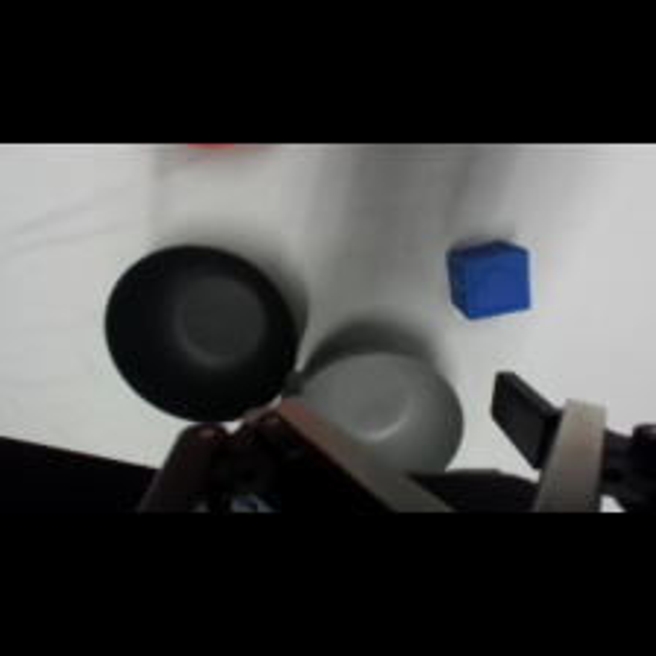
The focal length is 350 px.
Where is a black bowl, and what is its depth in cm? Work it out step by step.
Pixel: (200, 332)
Edges: (140, 395), (262, 273)
Apparent size = √((262 - 140)² + (395 - 273)²) = 173 px
Physical size ≈ 17.0 cm
Distance from the camera = focal length · physical size / apparent size = 350 · 17.0 / 173 = 34.4 cm
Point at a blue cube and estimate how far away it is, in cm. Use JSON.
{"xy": [490, 279], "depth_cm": 30.4}
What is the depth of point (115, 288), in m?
0.301
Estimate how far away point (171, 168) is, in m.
0.324
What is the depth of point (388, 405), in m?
0.402
